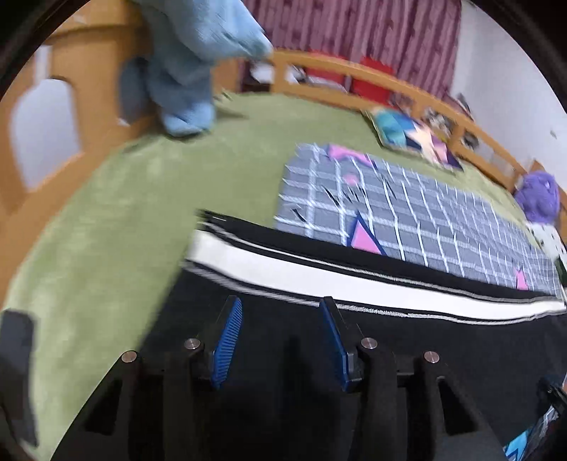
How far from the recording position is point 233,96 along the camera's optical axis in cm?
75.3

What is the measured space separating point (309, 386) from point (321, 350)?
0.030 m

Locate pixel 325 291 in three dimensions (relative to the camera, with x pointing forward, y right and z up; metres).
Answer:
(0.183, 0.040, -0.038)

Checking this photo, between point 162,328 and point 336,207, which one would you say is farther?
point 336,207

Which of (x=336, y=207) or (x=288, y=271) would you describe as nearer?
(x=288, y=271)

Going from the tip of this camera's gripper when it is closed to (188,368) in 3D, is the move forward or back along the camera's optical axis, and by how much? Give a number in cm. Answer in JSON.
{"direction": "back", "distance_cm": 6.8}

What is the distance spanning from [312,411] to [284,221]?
0.198 m

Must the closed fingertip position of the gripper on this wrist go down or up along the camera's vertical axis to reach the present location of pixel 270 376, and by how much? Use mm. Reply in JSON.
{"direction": "down", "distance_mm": 57}

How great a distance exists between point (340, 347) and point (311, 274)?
0.373ft

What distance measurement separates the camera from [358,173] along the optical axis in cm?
35.1

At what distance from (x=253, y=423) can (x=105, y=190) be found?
0.359 metres

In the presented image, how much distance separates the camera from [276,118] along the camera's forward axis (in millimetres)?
608

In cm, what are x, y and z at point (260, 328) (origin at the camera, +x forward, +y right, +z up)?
(15.7, -1.4, -6.1)

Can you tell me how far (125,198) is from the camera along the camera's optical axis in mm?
248

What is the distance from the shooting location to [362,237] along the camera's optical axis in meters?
0.258

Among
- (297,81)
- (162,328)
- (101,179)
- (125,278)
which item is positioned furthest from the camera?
(297,81)

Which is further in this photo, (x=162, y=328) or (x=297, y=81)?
(x=297, y=81)

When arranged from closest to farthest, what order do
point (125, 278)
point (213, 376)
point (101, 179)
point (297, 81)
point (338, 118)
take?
point (213, 376) < point (125, 278) < point (101, 179) < point (338, 118) < point (297, 81)

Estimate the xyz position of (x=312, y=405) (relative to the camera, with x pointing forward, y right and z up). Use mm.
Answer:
(122, 23, -111)

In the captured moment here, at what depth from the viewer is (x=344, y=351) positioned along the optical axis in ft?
0.244

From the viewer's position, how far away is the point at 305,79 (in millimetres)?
1400

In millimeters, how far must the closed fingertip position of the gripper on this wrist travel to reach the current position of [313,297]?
56

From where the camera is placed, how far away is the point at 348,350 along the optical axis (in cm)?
7.5

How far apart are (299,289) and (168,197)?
0.700 feet

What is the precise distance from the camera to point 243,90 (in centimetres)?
140.9

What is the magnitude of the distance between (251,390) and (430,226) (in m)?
0.343

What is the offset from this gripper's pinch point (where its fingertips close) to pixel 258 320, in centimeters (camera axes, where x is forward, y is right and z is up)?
(3.0, -1.6, -2.1)
